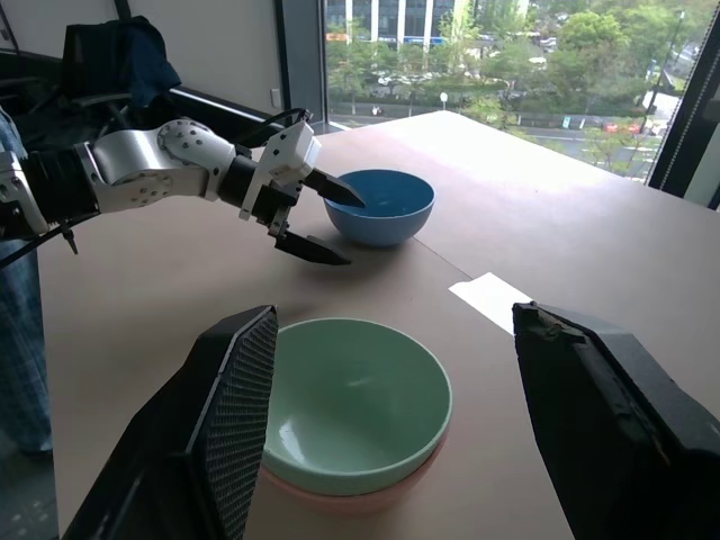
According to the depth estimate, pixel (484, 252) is 20.0 inches from the camera.
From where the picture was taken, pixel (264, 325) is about 3.6 inches away.
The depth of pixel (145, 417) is 2.5 inches.
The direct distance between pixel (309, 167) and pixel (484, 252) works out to 9.1 inches.
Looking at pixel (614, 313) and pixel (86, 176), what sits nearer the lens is pixel (86, 176).
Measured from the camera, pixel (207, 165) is 15.5 inches away.
